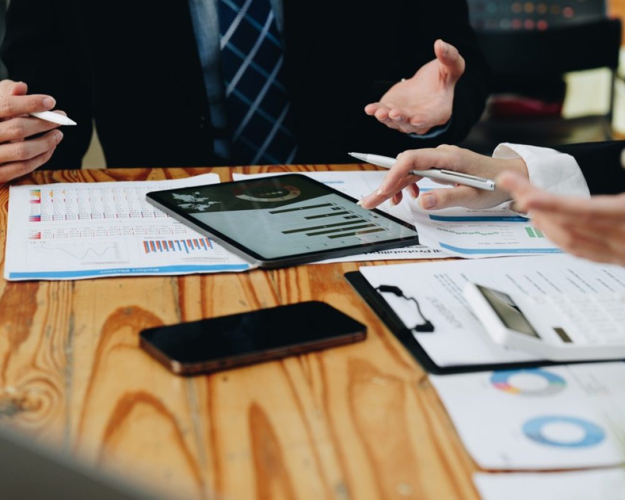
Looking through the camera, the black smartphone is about 79.5cm away.
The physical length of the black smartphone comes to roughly 14.8cm.
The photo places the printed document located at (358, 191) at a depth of 108.9cm.
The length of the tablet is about 22.8cm.
